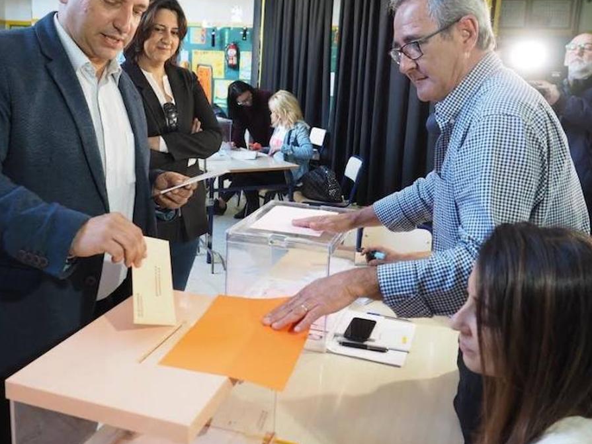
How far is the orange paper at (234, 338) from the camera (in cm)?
90.7
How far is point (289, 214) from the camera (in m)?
1.591
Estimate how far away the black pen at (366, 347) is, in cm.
147.2
